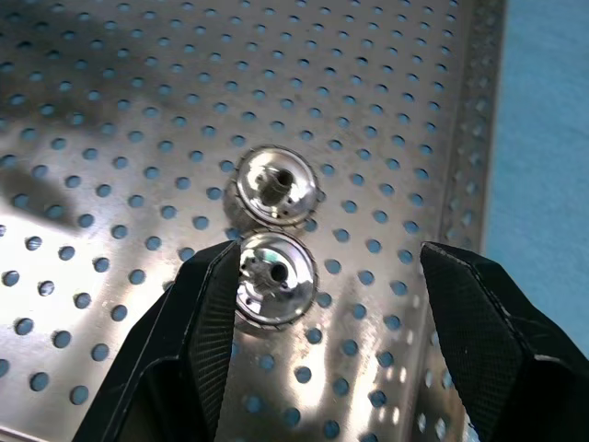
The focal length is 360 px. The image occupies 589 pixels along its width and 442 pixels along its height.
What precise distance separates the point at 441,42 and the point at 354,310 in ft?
0.585

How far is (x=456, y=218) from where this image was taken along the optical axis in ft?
0.575

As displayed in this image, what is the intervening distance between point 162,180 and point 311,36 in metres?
0.124

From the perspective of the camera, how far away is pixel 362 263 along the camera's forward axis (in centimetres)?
16.3

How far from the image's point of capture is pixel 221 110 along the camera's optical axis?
184 millimetres

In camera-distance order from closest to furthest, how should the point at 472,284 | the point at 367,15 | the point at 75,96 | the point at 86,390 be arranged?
the point at 472,284, the point at 86,390, the point at 75,96, the point at 367,15

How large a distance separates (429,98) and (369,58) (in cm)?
4.2

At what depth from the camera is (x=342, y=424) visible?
139 millimetres

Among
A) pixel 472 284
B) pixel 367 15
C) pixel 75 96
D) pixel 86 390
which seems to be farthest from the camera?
pixel 367 15

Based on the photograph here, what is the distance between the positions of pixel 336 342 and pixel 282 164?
79 millimetres

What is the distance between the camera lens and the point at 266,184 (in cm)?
15.6

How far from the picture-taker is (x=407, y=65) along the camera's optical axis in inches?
8.37

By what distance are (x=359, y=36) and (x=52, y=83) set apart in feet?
0.556

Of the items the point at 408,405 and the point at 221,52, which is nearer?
the point at 408,405

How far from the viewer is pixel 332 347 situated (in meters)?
0.148

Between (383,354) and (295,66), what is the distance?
155 millimetres

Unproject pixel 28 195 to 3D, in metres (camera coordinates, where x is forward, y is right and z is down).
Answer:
(0.154, -0.112, -0.012)

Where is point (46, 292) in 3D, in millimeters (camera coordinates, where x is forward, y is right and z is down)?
(141, -96, 27)

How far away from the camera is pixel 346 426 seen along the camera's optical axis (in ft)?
0.455

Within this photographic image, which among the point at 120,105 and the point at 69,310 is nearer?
the point at 69,310

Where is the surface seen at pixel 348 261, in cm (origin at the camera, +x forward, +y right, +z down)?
(16.2, 2.6, 1.8)

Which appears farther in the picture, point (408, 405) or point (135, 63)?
point (135, 63)

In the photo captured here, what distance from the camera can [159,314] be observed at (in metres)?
0.068
